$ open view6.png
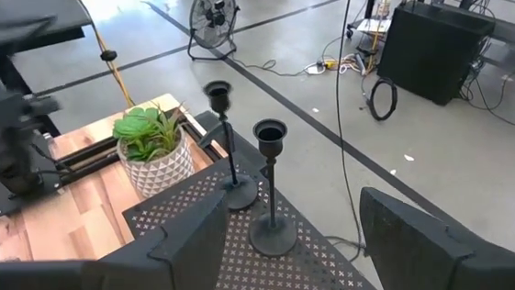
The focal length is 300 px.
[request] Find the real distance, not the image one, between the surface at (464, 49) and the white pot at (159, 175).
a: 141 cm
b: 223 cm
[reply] b
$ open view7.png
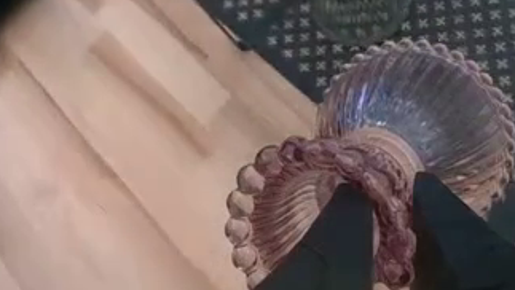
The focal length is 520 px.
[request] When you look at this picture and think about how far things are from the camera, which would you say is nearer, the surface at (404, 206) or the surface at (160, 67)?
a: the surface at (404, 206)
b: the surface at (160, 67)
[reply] a
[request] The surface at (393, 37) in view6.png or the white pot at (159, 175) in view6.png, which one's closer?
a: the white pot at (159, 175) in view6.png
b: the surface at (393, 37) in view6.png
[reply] a
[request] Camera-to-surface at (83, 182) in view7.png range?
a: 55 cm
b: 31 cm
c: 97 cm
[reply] a
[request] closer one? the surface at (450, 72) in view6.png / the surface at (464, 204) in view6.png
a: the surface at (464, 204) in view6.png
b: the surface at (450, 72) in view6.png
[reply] a
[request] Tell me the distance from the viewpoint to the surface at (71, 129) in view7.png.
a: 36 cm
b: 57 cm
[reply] b
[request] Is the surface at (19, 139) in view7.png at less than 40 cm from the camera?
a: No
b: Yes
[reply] a
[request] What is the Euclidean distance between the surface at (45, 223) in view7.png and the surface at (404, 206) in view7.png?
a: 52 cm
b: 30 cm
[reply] a
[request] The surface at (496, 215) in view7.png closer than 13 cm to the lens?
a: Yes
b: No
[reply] b
